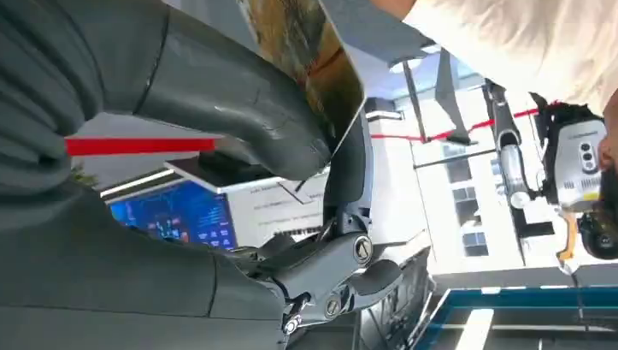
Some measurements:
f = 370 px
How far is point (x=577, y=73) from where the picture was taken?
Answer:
0.597 m
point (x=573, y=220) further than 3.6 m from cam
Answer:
nope
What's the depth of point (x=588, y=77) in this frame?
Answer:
0.597 m
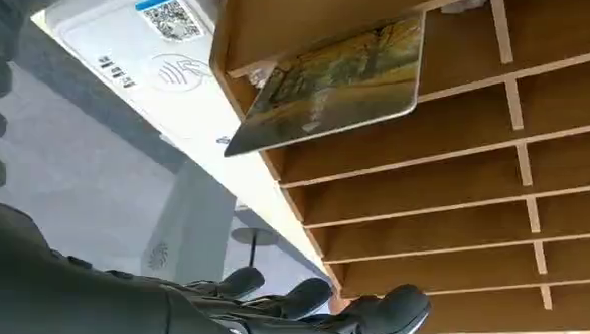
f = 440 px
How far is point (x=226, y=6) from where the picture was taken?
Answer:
0.187 m
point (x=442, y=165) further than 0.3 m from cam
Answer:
nope
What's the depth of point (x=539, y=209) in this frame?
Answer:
0.192 m
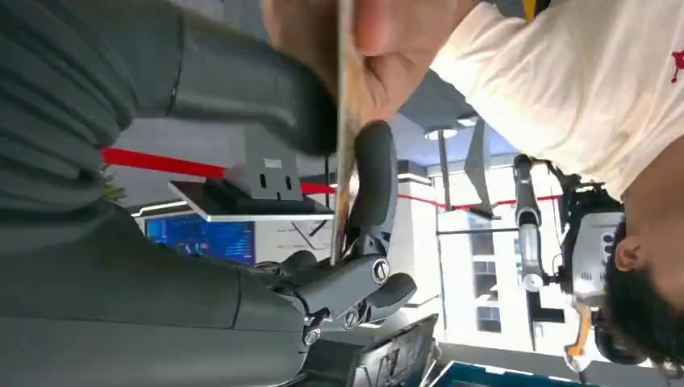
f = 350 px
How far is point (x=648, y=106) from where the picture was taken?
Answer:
0.472 m
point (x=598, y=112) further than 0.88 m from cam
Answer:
nope
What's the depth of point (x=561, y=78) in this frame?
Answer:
0.495 m
